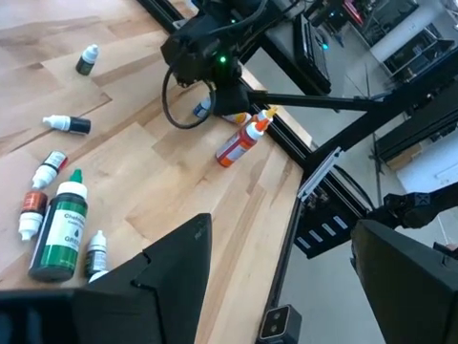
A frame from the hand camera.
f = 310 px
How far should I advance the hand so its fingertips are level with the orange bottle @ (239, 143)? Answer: 40.2 centimeters
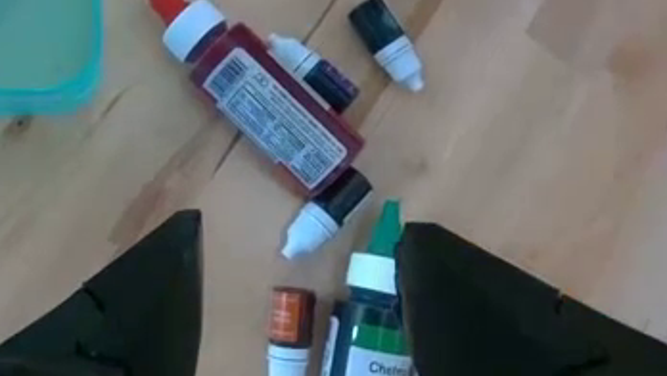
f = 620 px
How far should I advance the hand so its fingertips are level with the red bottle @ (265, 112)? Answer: 14.9 centimeters
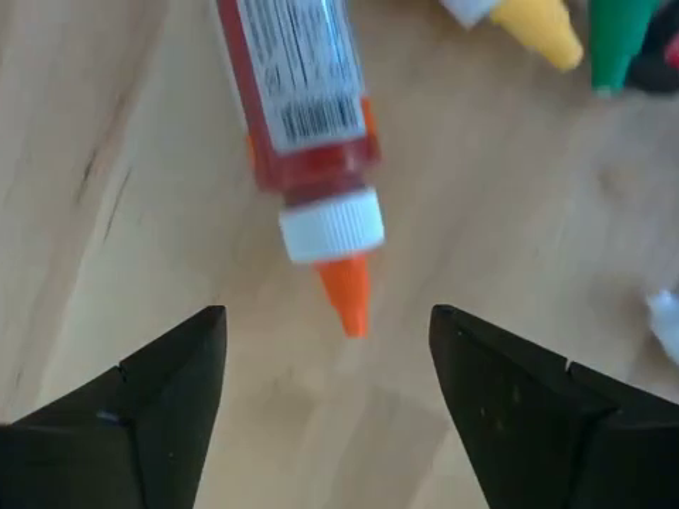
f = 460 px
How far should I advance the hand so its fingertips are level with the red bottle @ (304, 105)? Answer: 1.9 centimeters
